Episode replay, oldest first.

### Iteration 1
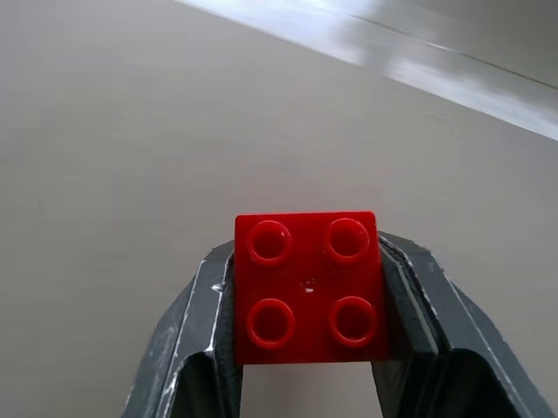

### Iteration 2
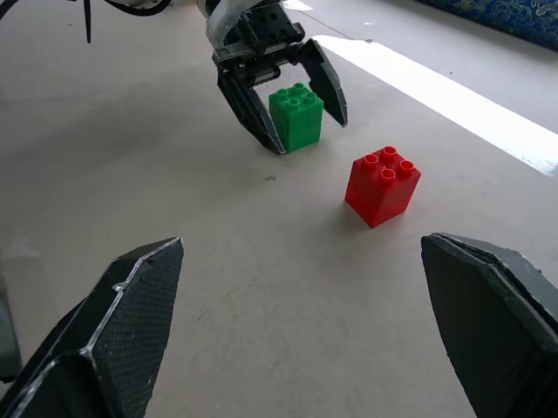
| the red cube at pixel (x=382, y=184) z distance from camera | 8 in |
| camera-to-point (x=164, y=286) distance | 3 in |
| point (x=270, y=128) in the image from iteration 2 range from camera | 10 in |
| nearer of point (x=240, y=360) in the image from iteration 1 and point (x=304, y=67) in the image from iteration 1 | point (x=240, y=360) in the image from iteration 1 |
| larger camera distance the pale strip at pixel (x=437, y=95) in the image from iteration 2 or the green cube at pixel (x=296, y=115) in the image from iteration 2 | the pale strip |
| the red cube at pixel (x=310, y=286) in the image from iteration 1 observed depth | 3 in |
